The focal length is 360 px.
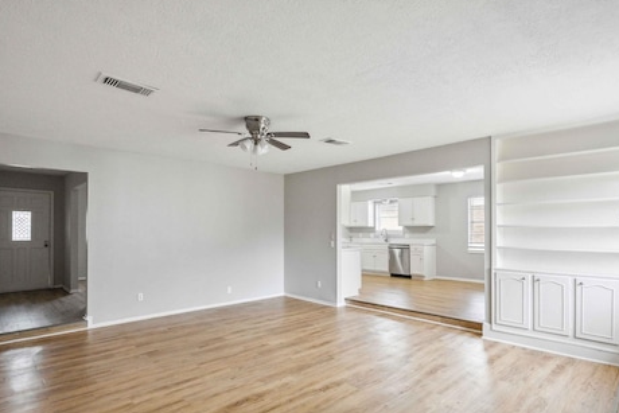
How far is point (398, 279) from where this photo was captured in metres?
8.97

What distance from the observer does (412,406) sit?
8.56 feet

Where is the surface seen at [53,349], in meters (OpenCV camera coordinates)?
(-2.91, 1.63, 4.00)

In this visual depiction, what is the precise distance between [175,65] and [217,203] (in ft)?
12.9

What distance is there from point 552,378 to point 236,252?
5020mm

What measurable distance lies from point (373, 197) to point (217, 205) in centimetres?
554

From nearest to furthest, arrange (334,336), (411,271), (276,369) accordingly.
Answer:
1. (276,369)
2. (334,336)
3. (411,271)

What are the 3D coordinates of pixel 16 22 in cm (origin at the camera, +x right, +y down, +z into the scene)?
(-164, -102, 213)

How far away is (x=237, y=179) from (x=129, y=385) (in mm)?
4205

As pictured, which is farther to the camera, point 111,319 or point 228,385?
point 111,319

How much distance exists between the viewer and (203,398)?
2784 mm

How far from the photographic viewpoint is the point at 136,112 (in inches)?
143

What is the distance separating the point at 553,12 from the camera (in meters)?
2.04

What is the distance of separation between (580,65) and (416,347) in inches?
118

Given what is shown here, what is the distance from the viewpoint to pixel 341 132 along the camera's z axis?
436 cm

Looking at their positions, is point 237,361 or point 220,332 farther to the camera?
point 220,332

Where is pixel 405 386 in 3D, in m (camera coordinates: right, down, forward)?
(0.82, 1.55, 2.96)

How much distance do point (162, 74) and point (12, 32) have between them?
2.82 ft

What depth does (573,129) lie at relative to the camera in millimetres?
4054

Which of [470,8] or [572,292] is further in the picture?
[572,292]

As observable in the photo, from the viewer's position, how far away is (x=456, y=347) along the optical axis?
3958 mm

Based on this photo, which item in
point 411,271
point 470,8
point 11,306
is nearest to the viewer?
point 470,8

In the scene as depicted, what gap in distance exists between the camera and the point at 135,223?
17.7 feet
